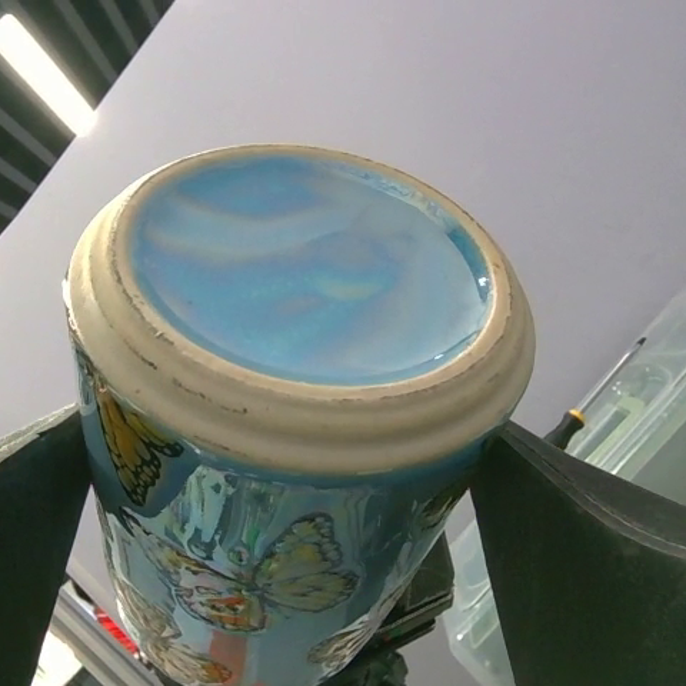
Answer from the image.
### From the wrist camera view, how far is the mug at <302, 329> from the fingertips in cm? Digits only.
5.4

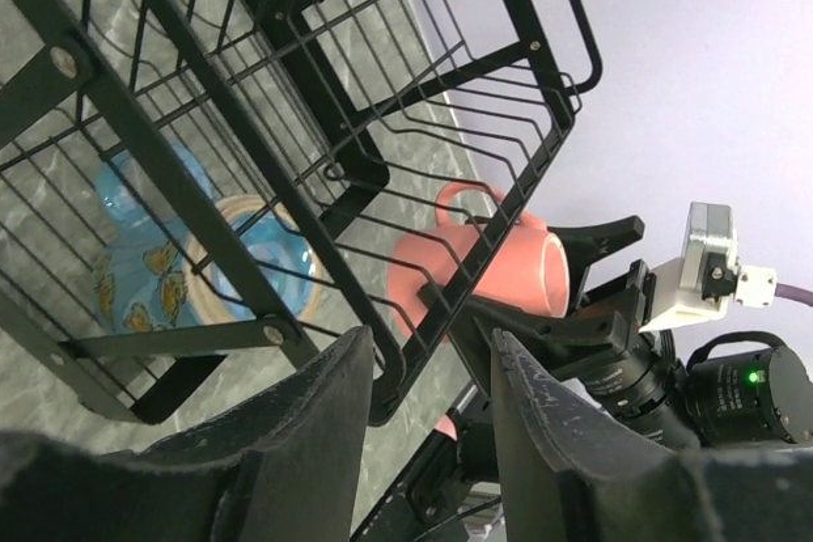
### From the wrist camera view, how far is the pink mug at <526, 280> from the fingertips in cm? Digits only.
19.9

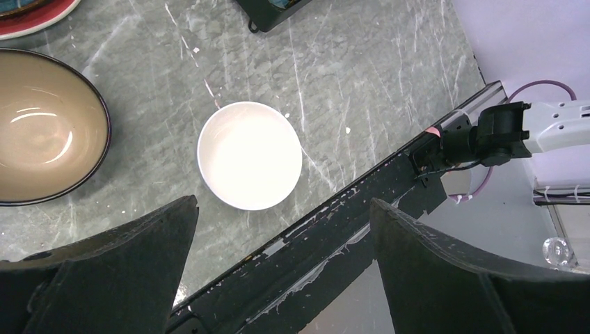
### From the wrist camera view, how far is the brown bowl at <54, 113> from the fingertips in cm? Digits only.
27.0

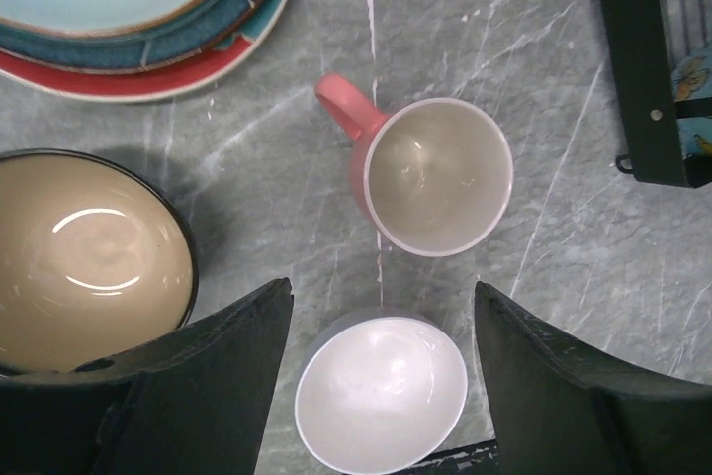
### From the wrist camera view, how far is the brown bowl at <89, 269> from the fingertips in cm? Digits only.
21.1

